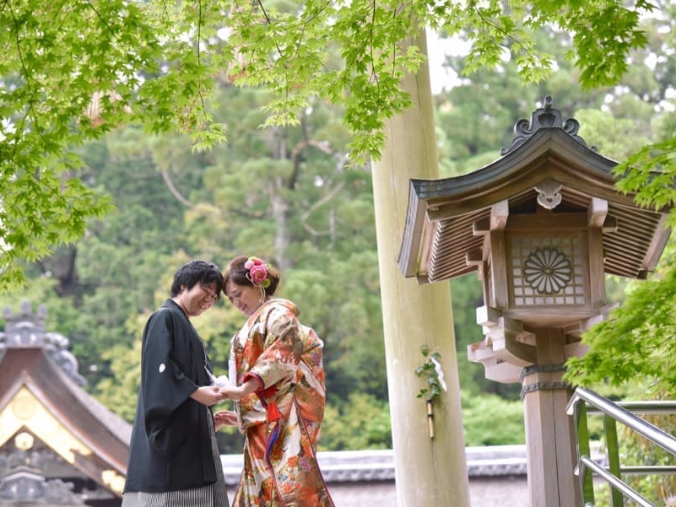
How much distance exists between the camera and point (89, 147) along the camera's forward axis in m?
36.3

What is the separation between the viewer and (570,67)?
36.4m

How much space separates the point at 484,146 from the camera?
35.5 meters

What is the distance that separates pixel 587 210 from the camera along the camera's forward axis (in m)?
7.67

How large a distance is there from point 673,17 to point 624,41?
11.2 metres

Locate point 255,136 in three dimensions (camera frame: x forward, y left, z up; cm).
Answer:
(3364, 152, 216)

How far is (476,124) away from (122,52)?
1123 inches

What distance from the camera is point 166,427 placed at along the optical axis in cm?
678

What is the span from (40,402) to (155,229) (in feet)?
61.8

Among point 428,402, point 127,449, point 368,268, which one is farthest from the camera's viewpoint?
point 368,268

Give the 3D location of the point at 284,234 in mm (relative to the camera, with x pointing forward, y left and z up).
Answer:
(32701, 951, 347)

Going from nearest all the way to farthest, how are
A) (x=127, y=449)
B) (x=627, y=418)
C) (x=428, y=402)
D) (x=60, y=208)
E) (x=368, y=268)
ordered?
(x=627, y=418) < (x=60, y=208) < (x=428, y=402) < (x=127, y=449) < (x=368, y=268)

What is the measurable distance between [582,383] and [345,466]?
35.5 ft

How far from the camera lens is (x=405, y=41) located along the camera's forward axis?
33.9 feet

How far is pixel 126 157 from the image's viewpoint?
118 ft

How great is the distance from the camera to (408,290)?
10.1 metres

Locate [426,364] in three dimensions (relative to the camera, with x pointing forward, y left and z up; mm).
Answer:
(9861, -478, -601)

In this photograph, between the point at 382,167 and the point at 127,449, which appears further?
the point at 127,449

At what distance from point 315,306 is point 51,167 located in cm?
2334

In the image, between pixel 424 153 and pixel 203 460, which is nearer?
pixel 203 460

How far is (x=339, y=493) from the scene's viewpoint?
54.1 ft

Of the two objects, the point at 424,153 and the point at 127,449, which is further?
the point at 127,449

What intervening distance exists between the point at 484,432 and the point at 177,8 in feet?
74.2
